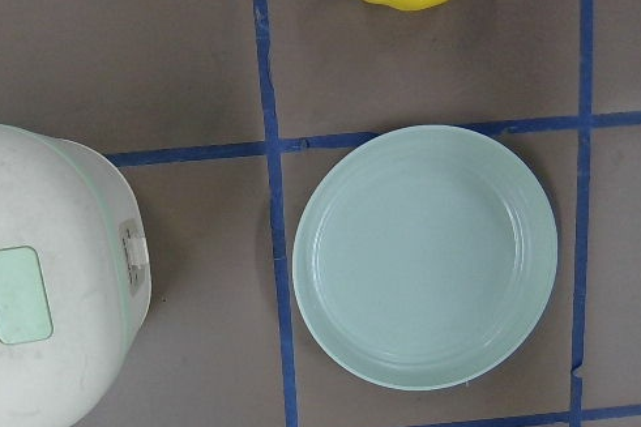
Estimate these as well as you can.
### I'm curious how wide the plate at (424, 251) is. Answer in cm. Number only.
20.0

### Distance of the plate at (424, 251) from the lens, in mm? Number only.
465

